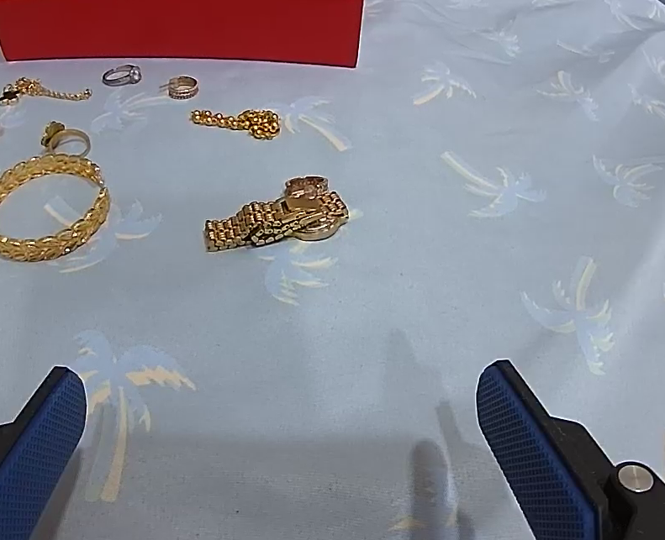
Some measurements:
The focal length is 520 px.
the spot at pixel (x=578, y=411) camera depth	15.1 centimetres.
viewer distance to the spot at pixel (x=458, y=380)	15.7 centimetres.
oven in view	NO.
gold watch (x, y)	(x=281, y=218)
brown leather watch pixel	Brown leather watch not visible.
